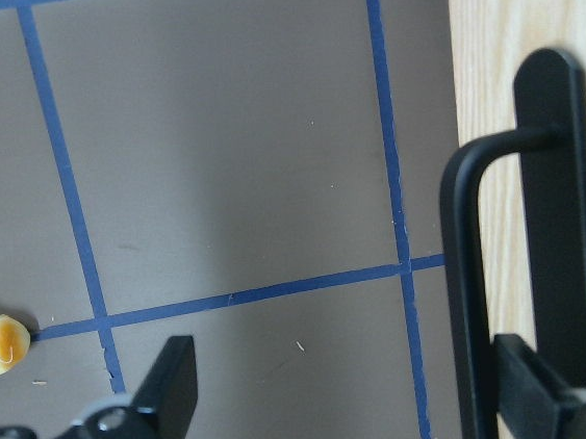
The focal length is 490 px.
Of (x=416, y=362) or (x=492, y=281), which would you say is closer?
(x=492, y=281)

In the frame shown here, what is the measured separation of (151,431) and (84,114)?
0.358 meters

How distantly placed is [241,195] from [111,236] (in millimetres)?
115

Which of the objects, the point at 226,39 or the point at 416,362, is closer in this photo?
the point at 226,39

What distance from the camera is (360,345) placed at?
439 mm

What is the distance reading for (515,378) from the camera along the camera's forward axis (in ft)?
0.405

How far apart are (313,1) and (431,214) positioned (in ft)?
0.667

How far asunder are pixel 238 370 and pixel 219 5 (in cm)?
31.1

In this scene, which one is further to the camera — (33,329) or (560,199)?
(33,329)

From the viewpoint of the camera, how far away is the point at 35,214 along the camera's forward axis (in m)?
0.410

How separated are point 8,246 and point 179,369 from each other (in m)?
0.355

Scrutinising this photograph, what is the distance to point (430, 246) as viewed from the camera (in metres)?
0.428

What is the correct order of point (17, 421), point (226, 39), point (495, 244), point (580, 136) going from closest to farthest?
point (580, 136) < point (495, 244) < point (226, 39) < point (17, 421)

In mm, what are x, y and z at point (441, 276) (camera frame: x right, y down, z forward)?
(134, 51, 433)

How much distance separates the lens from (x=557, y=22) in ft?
0.546

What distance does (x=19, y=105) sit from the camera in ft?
1.306

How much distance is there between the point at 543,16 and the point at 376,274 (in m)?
0.283

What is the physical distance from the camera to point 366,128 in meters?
0.412

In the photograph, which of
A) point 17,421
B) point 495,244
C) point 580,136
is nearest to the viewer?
point 580,136

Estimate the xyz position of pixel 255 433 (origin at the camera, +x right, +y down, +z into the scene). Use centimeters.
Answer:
(-3.5, 19.8, 44.7)

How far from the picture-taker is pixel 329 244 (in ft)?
1.394

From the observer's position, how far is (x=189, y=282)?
16.72 inches

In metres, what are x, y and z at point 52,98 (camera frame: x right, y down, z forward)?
(-0.193, -0.098, 0.399)
